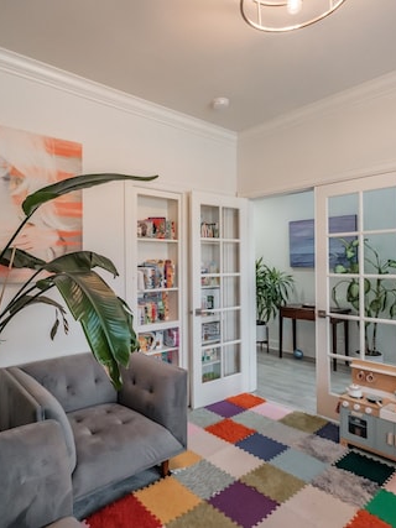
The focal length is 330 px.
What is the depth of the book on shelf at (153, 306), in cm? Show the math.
Edge pixels: (153, 292), (153, 323)
Actual span ~ 28.8 cm
Span in pixels = 323 - 292 = 31 px
Distance from the camera = focal length * actual span / span in pixels = 330 * 28.8 / 31 = 306.6 cm
